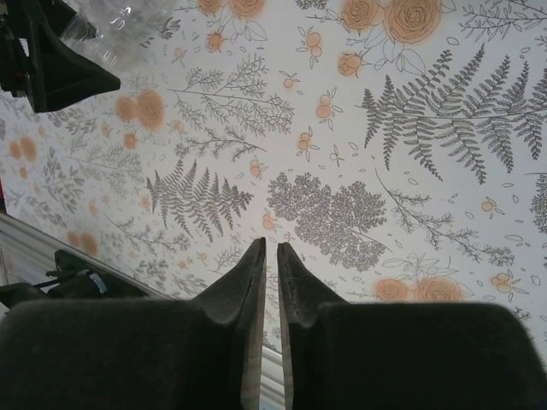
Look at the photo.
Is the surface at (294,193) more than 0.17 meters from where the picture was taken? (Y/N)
Y
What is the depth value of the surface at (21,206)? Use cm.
Roughly 59.6 centimeters from the viewpoint.
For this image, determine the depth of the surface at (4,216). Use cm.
Close to 63.8 centimeters.
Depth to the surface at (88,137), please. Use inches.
Its depth is about 18.1 inches.
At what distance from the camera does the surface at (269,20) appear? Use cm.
30.2 centimeters.
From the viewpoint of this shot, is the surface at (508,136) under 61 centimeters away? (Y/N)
Y
